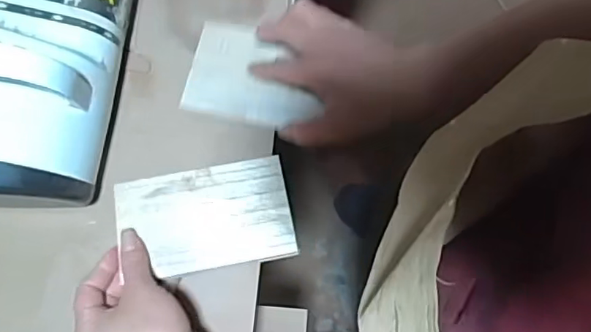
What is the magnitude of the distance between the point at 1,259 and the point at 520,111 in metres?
0.48

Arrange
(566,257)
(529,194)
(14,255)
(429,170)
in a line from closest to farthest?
(566,257), (529,194), (429,170), (14,255)

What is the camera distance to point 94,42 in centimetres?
49.8

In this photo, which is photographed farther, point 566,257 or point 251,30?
point 251,30

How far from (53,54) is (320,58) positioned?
0.23m

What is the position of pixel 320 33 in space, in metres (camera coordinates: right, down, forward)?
(0.023, -0.121, 0.507)

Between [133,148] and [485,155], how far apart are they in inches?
14.59

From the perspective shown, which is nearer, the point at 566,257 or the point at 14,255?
the point at 566,257

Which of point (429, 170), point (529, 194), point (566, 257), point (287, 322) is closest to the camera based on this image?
point (566, 257)

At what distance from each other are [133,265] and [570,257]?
353 mm

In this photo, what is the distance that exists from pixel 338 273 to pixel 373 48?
98.4 cm

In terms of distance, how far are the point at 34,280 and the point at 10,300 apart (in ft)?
0.09

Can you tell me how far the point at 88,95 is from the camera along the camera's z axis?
48.0 centimetres

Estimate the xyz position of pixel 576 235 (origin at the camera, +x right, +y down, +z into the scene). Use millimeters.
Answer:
(122, 30, 242)

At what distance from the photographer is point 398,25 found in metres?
2.00

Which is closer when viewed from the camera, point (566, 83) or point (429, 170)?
point (566, 83)

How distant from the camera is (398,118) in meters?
0.50

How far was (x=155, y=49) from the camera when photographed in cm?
57.6

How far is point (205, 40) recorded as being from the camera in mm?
571

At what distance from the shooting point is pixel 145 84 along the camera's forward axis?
1.848 feet

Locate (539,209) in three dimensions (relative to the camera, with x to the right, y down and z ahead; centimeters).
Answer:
(12.2, 2.2, 27.8)

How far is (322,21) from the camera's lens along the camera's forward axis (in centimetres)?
51.4

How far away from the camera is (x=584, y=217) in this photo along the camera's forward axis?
0.800ft
